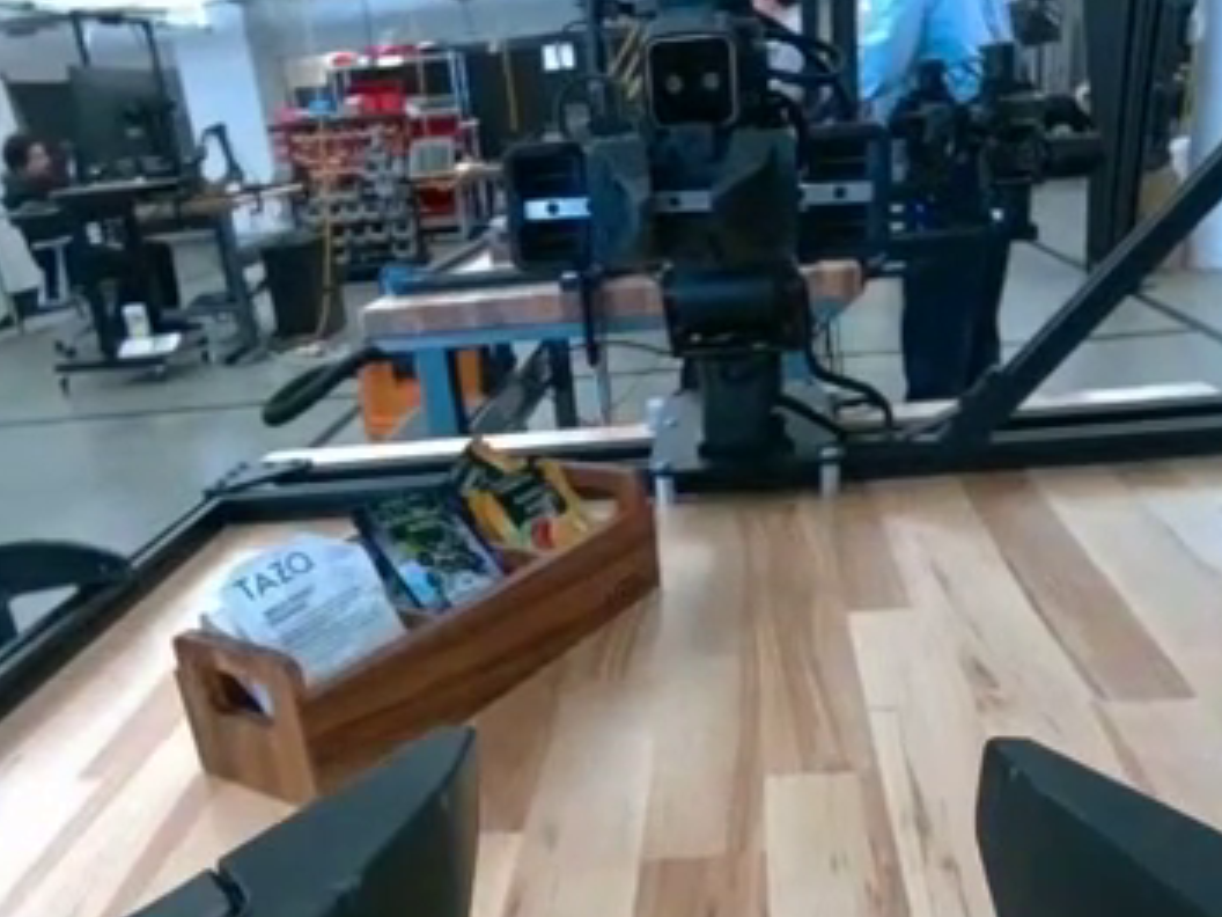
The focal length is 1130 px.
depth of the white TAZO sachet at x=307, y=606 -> Approx. 45.8 cm
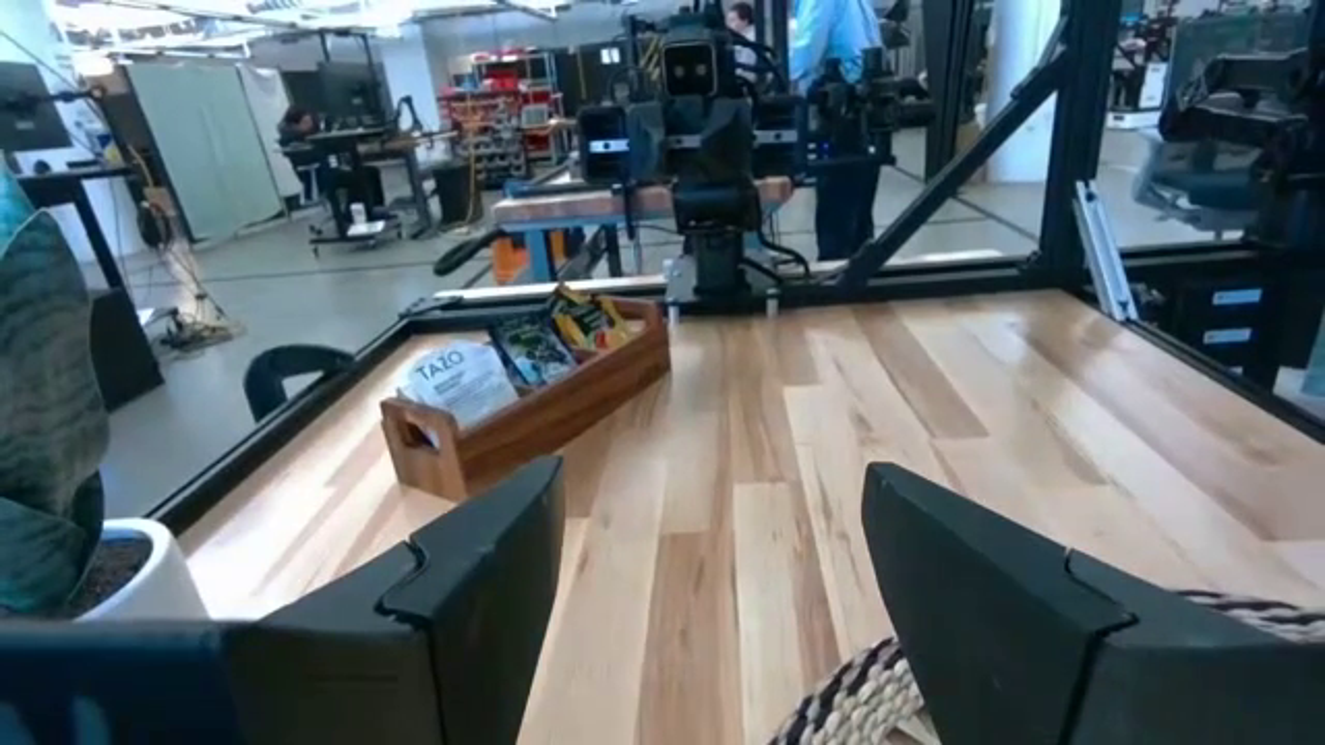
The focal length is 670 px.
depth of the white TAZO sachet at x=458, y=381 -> Approx. 45.7 cm
